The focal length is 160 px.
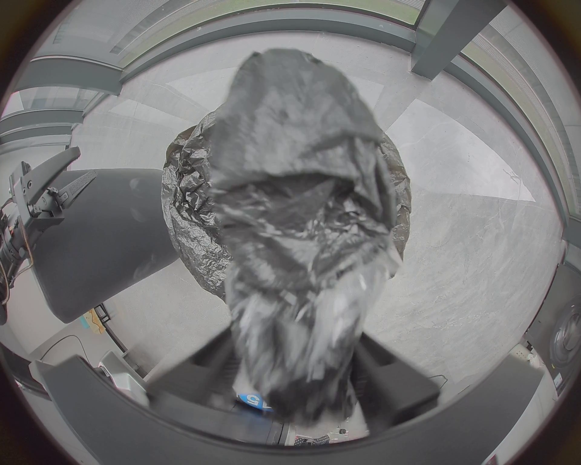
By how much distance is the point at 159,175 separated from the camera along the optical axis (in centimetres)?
33.8
